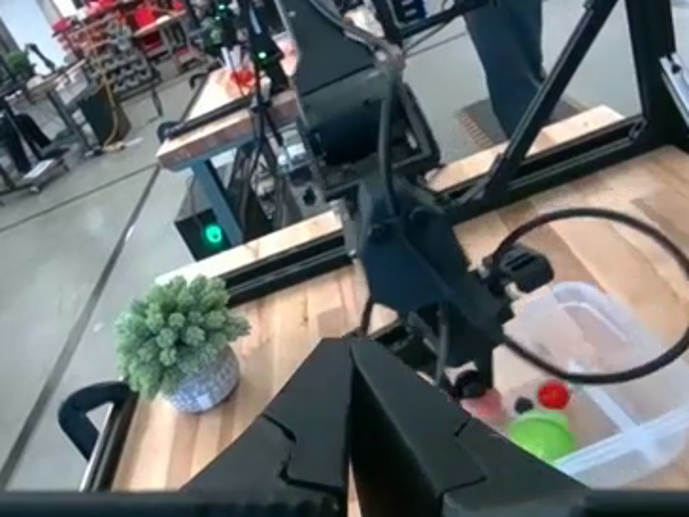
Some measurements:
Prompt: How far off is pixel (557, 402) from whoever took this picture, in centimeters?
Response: 48.1 centimeters

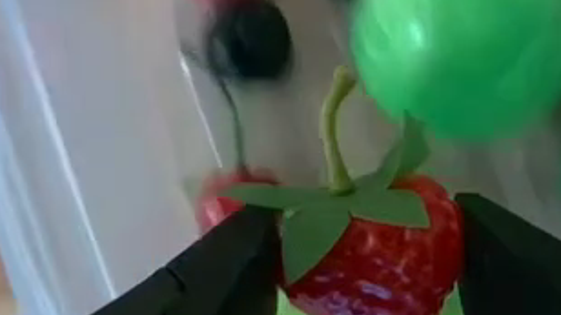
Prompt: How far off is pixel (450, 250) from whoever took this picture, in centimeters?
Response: 9.3 centimeters

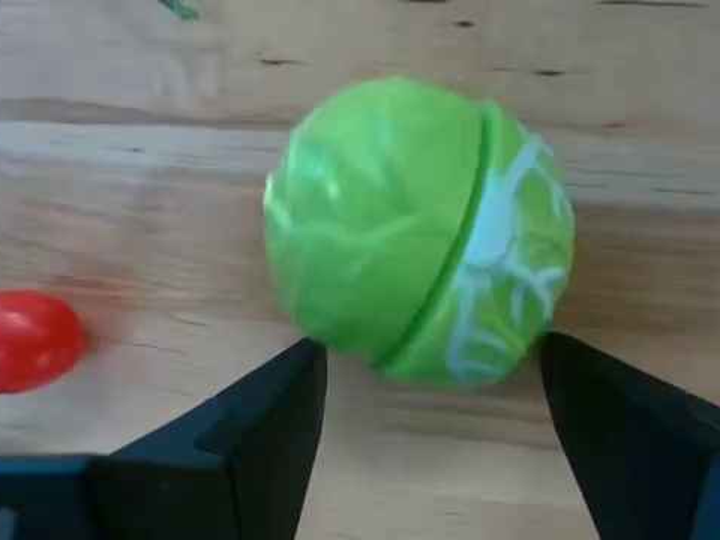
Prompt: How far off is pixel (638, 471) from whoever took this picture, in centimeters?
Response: 6.8 centimeters

